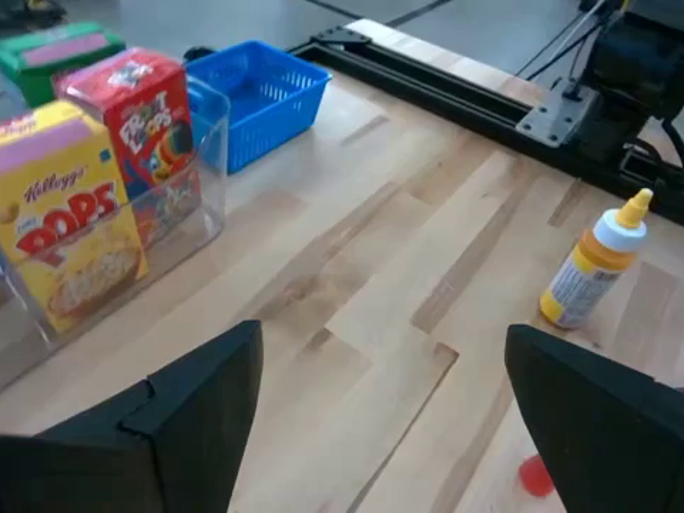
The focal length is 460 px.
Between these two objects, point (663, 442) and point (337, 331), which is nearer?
point (663, 442)

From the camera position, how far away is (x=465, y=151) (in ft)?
1.656

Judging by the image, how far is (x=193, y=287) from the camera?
34.2cm

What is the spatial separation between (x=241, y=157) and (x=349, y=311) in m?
0.186

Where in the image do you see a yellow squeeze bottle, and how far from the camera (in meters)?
[596,264], 0.303 meters

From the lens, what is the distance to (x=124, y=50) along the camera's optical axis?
0.327m

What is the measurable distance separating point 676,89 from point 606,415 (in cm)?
45.8

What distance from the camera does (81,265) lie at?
0.900 feet

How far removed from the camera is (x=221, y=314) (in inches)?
12.91

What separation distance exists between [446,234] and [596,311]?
0.443 ft

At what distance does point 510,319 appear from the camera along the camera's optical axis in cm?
35.1

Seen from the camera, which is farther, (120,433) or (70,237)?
(70,237)

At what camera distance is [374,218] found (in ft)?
1.358

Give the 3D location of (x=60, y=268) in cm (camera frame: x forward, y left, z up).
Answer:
(26.3, 16.1, -0.7)

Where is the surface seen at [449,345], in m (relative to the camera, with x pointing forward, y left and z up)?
(0.330, -0.077, -0.064)

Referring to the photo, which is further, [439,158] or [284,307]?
[439,158]

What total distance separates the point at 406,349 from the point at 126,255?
7.85 inches

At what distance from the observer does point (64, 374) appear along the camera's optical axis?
0.287m
